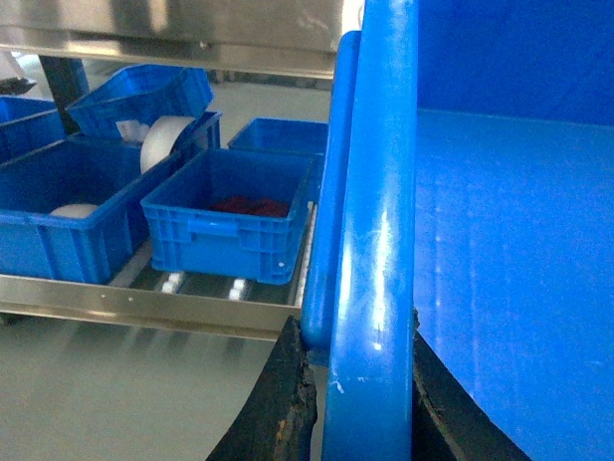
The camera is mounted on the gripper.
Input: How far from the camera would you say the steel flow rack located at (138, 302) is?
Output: 0.850 meters
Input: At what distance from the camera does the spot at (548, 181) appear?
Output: 0.273 meters
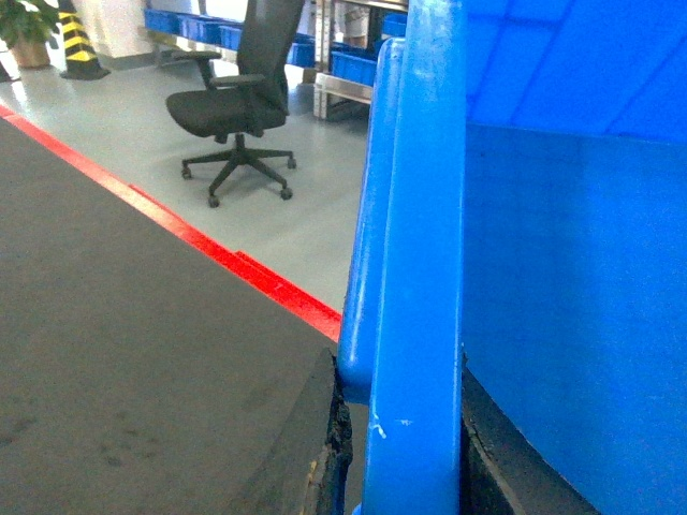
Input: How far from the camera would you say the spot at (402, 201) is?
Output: 0.088 meters
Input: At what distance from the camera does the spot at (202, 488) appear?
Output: 0.356 meters
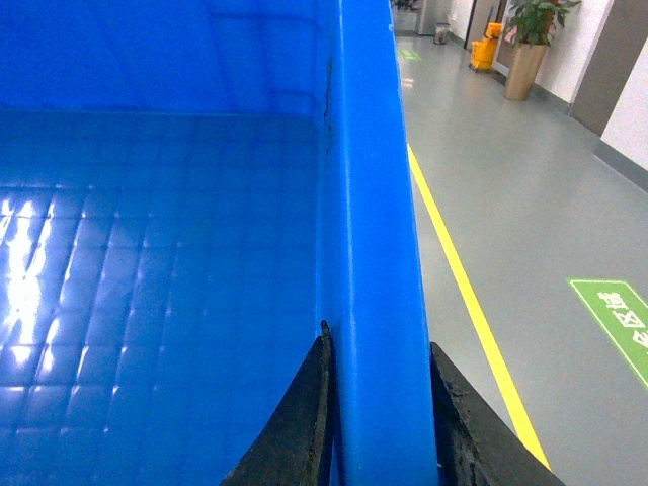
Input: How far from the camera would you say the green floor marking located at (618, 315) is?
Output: 1.674 meters
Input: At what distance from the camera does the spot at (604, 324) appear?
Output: 1.627 meters
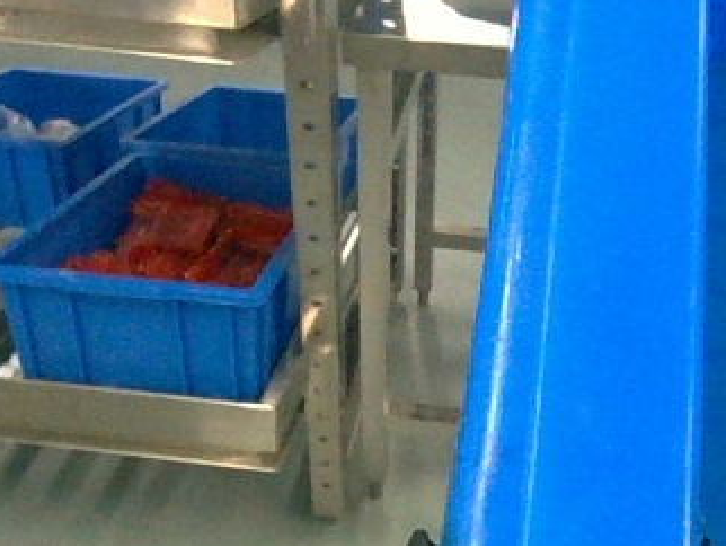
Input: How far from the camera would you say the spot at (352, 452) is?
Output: 1.497 meters
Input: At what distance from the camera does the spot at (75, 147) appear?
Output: 1.704 meters
